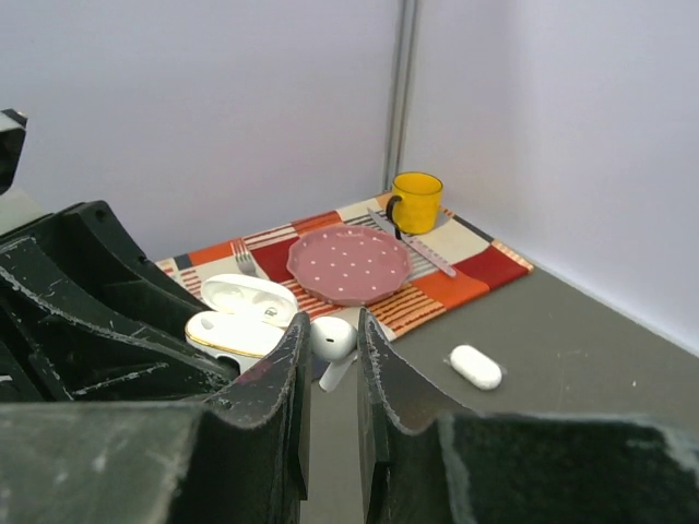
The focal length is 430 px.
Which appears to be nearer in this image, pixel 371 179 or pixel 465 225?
pixel 465 225

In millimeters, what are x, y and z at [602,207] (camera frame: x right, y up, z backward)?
(381, 87, -639)

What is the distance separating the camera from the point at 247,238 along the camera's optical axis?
73.5 cm

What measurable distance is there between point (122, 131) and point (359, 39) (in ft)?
1.38

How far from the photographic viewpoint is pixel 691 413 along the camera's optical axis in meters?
0.51

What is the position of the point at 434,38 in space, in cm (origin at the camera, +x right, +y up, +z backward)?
(15.2, 40.6, -75.9)

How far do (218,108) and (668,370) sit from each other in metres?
0.73

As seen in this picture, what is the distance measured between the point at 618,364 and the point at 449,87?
1.742 ft

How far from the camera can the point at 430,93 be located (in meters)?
0.81

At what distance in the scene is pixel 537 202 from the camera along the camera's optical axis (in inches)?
28.34

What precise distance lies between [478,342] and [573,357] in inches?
4.94

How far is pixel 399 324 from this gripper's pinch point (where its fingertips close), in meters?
0.45

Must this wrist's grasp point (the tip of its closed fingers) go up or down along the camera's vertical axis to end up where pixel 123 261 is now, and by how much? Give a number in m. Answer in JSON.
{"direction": "up", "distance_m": 0.022}

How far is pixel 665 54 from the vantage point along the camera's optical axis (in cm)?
51.4

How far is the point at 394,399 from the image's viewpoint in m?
0.08

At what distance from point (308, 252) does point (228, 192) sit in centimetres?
17.2

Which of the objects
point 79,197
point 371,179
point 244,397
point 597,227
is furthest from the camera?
point 371,179

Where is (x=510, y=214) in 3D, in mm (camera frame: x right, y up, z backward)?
(291, 92, -771)

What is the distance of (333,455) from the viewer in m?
0.11

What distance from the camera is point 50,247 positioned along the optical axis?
0.686 feet

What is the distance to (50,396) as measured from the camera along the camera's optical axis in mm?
204

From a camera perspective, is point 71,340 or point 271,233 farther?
point 271,233

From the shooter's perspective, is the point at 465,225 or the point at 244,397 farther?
the point at 465,225

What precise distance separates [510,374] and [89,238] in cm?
48.9

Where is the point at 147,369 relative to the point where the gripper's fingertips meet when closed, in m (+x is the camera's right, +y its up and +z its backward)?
(-0.094, -0.030, -0.058)

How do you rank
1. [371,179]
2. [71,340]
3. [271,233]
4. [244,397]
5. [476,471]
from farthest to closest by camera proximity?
[371,179] > [271,233] > [71,340] > [244,397] > [476,471]

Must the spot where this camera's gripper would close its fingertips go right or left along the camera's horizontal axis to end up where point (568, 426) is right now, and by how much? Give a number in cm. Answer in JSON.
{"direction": "right", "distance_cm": 2.1}
